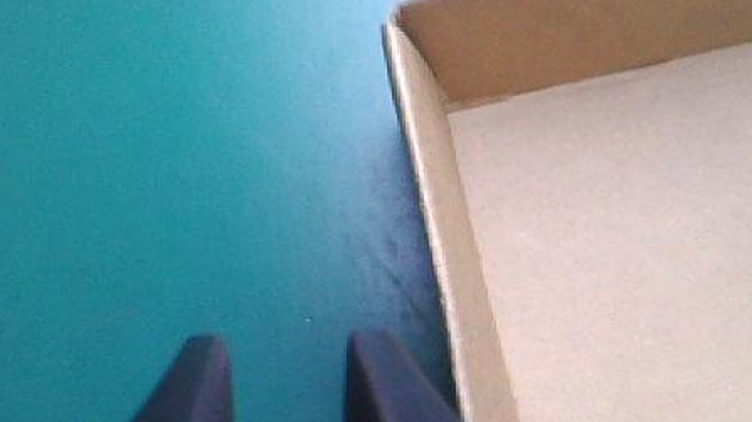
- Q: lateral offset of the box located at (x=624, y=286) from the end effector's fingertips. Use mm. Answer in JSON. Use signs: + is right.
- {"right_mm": 125}
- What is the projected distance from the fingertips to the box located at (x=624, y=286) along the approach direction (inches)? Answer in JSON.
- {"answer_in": 6.6}
